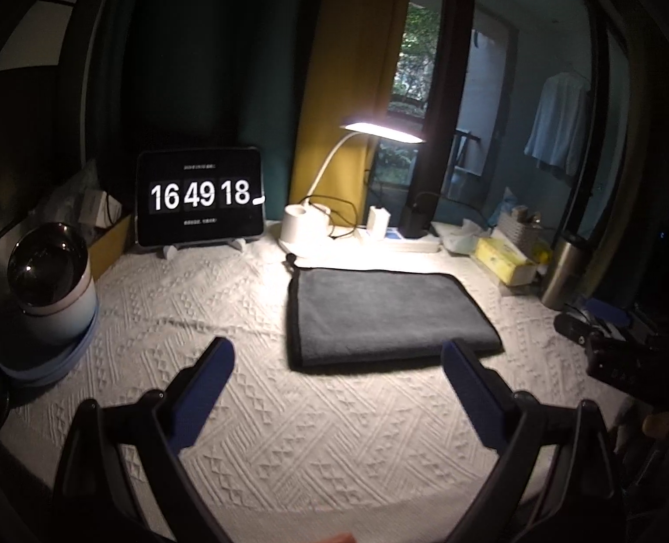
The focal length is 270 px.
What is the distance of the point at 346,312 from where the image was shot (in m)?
0.36

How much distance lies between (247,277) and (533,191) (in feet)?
7.62

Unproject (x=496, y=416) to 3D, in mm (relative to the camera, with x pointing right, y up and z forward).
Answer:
(50, -46, 64)

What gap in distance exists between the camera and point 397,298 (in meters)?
0.40

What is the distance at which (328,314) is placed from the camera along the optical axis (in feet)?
1.15

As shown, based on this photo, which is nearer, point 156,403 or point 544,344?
point 156,403

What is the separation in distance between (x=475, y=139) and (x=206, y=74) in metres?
2.48

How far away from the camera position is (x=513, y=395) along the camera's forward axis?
0.221ft

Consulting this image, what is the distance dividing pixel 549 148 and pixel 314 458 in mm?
2172

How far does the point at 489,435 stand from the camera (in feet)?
0.21

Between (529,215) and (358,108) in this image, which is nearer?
(358,108)

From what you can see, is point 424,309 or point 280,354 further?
point 424,309

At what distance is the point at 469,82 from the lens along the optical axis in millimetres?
1853

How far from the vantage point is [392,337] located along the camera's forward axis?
1.037ft

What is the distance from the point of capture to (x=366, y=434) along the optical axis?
0.728ft

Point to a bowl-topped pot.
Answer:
[50,287]

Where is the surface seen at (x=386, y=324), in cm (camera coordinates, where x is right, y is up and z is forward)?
(6.9, -7.1, 34.9)

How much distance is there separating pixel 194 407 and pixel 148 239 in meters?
0.44
